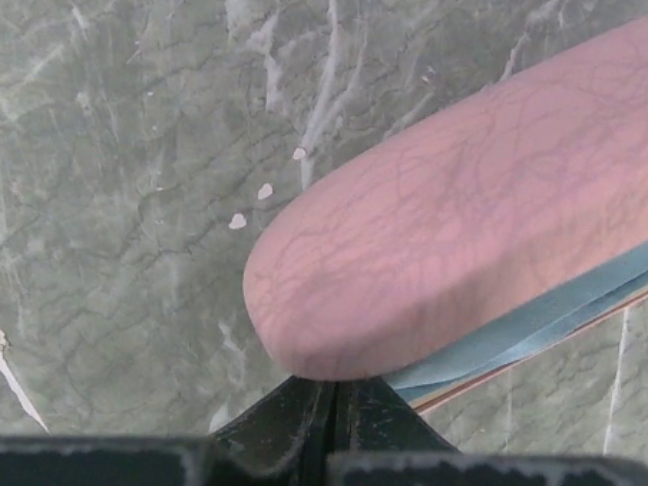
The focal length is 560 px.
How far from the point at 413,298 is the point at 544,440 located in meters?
0.127

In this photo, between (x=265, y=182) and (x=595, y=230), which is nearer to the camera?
(x=595, y=230)

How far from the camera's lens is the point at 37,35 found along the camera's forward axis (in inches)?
5.41

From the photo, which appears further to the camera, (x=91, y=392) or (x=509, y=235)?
(x=91, y=392)

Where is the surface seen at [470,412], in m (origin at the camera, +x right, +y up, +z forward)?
(0.047, -0.054, 0.173)

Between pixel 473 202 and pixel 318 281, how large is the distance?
0.027m

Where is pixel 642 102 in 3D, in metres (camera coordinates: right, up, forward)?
(0.047, 0.021, 0.081)

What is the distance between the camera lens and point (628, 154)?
0.257 ft

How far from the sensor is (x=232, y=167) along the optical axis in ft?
0.490

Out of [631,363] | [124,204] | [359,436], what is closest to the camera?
[359,436]

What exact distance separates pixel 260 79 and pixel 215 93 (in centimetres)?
1.2

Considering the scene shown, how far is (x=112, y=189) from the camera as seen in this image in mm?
145

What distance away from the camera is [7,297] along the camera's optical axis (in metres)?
0.145

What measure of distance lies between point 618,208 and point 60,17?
0.420 feet

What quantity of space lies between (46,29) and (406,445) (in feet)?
0.409

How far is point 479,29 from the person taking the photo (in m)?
0.155

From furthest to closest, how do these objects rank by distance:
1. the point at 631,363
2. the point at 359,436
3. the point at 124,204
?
the point at 631,363 > the point at 124,204 > the point at 359,436

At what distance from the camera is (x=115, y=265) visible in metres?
0.148

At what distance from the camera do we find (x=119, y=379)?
15.3cm

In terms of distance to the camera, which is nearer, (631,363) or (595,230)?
(595,230)

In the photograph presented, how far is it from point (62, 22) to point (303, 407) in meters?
0.108

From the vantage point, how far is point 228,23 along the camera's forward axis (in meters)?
0.144

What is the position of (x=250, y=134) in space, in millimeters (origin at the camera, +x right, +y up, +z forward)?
(-19, 28, 149)
